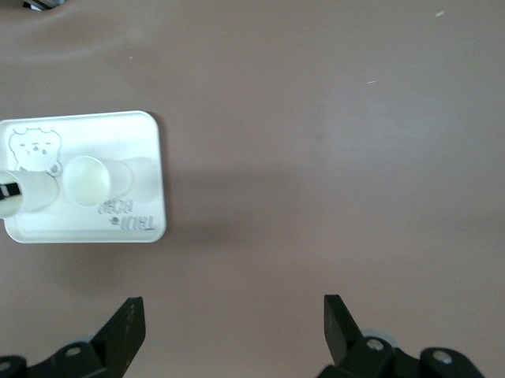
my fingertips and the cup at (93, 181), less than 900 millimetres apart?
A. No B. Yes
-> B
